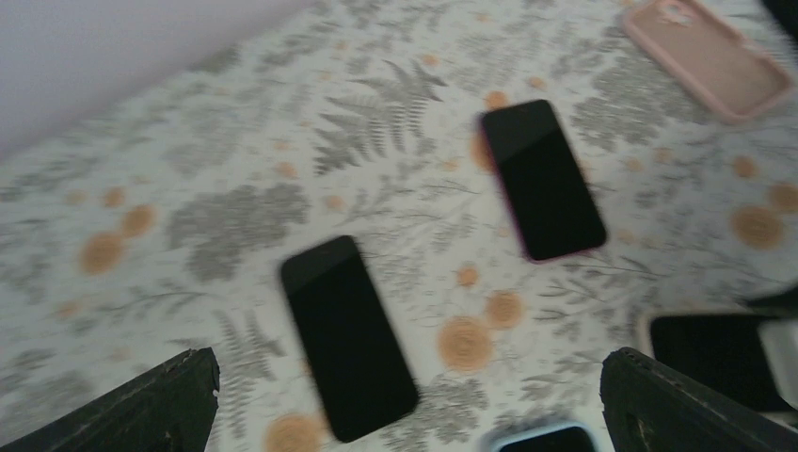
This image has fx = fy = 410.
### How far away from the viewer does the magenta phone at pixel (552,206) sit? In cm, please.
34.0 cm

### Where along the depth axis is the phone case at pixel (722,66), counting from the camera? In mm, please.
383 mm

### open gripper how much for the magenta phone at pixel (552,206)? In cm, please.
6.8 cm

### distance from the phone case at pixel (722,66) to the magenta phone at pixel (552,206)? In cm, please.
22.8 cm

